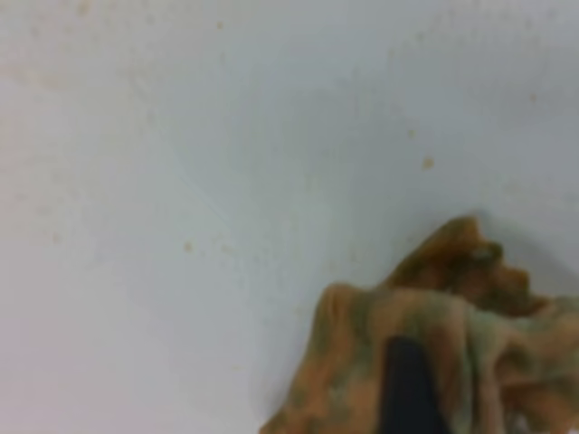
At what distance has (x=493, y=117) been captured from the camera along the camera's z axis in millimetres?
219

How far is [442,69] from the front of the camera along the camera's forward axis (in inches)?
8.84

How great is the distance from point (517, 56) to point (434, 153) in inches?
2.01

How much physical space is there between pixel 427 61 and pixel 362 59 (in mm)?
27

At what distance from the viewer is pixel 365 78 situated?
225 mm

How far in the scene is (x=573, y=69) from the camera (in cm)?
21.9

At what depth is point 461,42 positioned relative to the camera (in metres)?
0.225

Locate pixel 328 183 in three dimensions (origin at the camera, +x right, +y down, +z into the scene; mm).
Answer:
(20, -20, 226)

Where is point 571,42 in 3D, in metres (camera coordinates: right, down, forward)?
(0.116, -0.076, 0.221)

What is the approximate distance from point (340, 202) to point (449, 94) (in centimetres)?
6.1

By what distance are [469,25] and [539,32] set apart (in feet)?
0.091

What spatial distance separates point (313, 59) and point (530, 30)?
0.289 ft

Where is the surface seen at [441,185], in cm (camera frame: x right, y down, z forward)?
(6.4, -1.9, 21.7)

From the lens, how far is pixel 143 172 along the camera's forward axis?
23.6 centimetres

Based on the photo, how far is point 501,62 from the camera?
22.2 centimetres

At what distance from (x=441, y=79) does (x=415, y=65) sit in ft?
0.038

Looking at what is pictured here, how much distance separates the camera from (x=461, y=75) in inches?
8.78

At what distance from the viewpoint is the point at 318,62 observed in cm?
22.4
